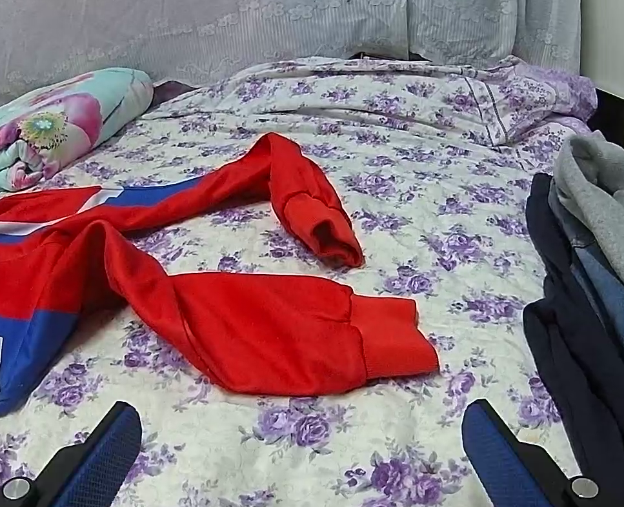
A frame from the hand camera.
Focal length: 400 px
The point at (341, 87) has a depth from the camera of 73.3 centimeters.
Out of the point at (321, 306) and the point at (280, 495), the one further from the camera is the point at (321, 306).
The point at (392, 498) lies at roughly 17.3 centimeters from the camera.
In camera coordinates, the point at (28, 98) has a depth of 70.3 centimeters.
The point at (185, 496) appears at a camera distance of 16.7 centimeters.
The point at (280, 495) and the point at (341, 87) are 72.0 centimeters apart.
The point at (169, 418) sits 20.9 centimeters from the camera.
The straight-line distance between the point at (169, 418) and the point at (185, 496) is 5.3 centimeters.
